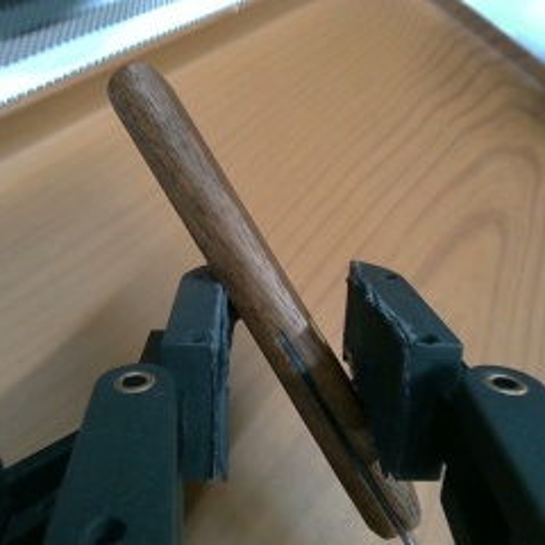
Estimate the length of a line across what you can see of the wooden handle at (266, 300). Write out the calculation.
Physical size ≈ 1.1 cm
Opposite edges: (240, 316), (291, 286)
Apparent size = √((291 − 240)² + (316 − 286)²) = 59 px
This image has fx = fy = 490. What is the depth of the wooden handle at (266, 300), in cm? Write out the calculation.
Depth = focal length × physical size ÷ apparent size = 490 × 1.1 ÷ 59 = 9.1 cm
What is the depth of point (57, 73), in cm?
16.6
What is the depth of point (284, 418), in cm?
12.8
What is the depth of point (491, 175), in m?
0.235
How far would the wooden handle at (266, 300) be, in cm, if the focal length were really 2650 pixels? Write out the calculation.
Depth = focal length × physical size ÷ apparent size = 2650 × 1.1 ÷ 59 = 49.4 cm
